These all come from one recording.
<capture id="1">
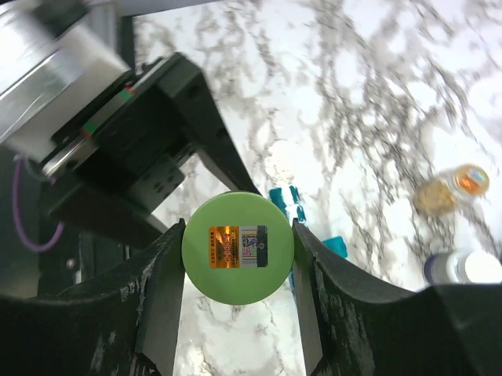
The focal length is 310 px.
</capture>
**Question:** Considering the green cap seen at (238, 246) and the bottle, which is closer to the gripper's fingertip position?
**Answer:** The green cap

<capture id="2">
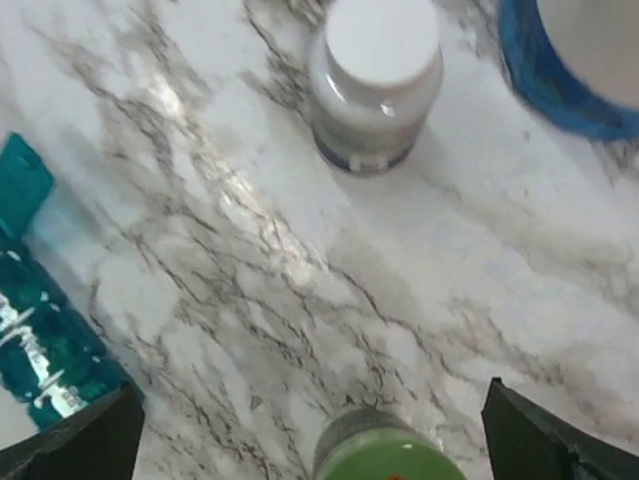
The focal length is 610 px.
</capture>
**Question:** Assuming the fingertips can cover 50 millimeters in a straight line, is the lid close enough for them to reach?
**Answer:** No

